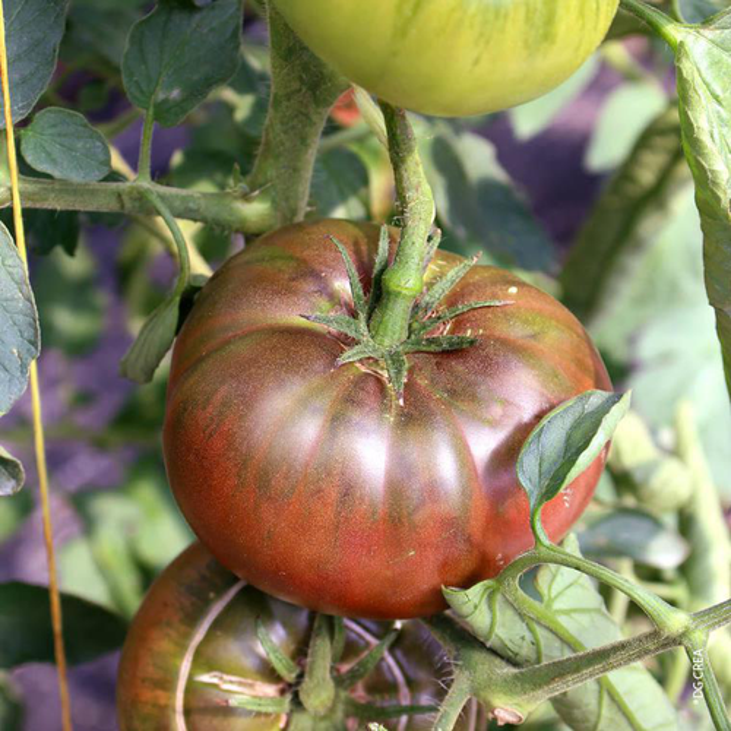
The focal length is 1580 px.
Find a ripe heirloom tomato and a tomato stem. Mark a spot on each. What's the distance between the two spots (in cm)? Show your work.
Ripe heirloom tomato: at (353, 440), depth ≈ 34.6 cm
Tomato stem: at (411, 234), depth ≈ 35.4 cm
Gap across the image ≈ 4.8 cm
Depth gap = 35.4 − 34.6 = 0.8 cm
Straight-line distance = √(gap across the image² + depth gap²) = √(4.8² + 0.8²) = 4.9 cm
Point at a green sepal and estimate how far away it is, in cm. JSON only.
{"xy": [353, 281], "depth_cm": 35.8}
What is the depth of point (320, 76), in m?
0.377
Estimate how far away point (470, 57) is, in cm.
30.9
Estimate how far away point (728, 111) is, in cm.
35.7
